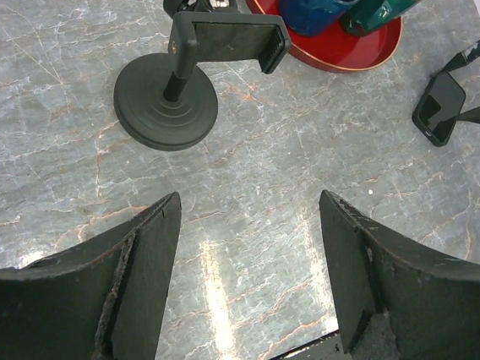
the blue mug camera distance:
16.0 inches.
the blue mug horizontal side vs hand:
Right.
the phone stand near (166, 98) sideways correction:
Left 3.6 inches.
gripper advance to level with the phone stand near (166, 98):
7.5 inches.
